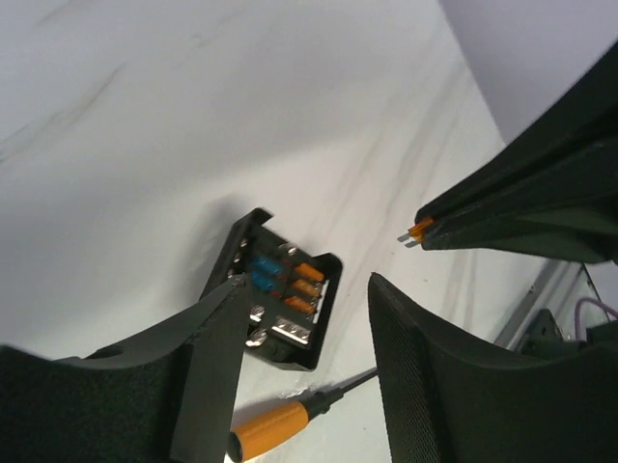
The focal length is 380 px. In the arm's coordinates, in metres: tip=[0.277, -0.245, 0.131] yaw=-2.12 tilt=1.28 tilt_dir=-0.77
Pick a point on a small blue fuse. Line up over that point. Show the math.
Small blue fuse: at (265, 264)
Going straight down, the gripper lands at: (182, 310)
Offset right in the picture: about 0.043 m
Offset up in the picture: about 0.032 m
Picture right, in the arm's axes = (cos(yaw), sin(yaw)) = (cos(-2.12), sin(-2.12)) = (-0.522, -0.853)
Picture up, in the arm's axes = (-sin(yaw), cos(yaw)) = (0.853, -0.522)
Move = offset right * picture right + offset up * picture up = 0.043 * (-0.522, -0.853) + 0.032 * (0.853, -0.522) = (0.005, -0.053) m
Target = tip + move = (0.277, -0.245) + (0.005, -0.053) = (0.282, -0.298) m
Distance to move = sqrt(0.005^2 + (-0.053)^2) = 0.053 m
Already lined up (within 0.02 m)? 0.053 >= 0.02, so no
